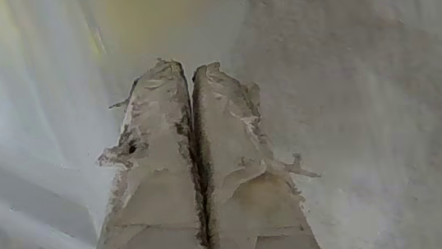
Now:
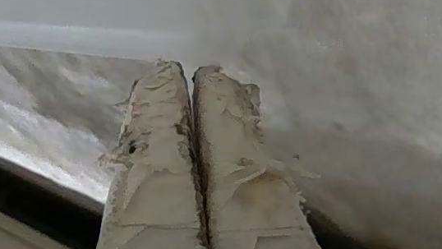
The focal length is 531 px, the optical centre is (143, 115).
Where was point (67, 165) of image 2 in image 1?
out of view
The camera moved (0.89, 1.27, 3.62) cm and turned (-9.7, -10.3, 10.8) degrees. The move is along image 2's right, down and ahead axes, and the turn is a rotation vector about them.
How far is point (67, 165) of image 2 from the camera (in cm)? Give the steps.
Same point in image 1: out of view, so can't triangulate
Depth ~ 85.8 cm
